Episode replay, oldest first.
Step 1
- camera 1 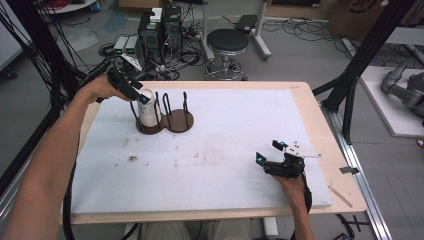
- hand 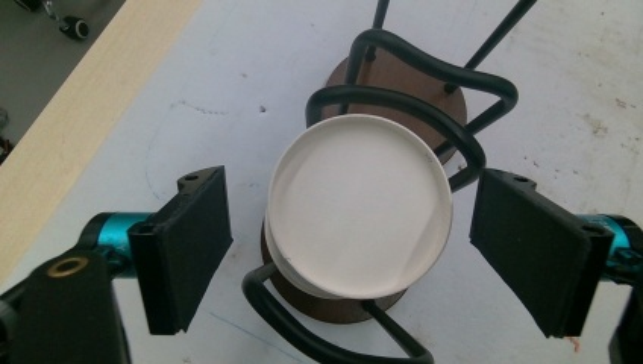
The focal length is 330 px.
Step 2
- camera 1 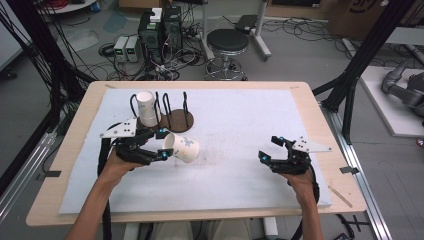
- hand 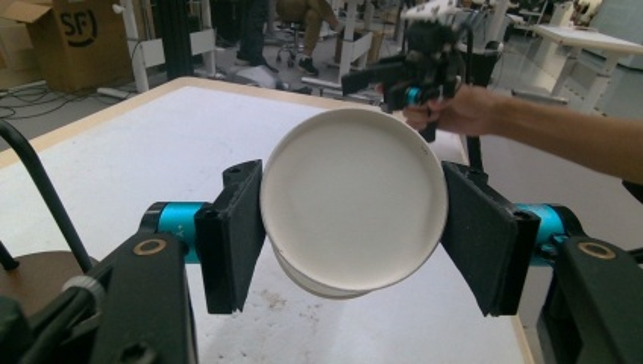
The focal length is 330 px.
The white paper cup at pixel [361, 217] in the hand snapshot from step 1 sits 9.9 centimetres from the camera.
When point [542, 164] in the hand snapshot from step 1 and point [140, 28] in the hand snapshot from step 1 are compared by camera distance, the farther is point [140, 28] in the hand snapshot from step 1.
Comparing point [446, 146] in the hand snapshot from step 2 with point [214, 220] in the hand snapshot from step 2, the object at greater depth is point [446, 146] in the hand snapshot from step 2.
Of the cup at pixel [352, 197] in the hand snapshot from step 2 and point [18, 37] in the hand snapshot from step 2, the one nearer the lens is the cup at pixel [352, 197] in the hand snapshot from step 2.
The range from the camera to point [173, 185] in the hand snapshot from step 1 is 23.6 centimetres.
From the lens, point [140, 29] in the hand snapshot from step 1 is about 28.5 centimetres away.
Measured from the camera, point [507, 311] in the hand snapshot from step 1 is 22.3 centimetres away.
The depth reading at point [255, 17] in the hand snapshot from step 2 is 260.5 centimetres.
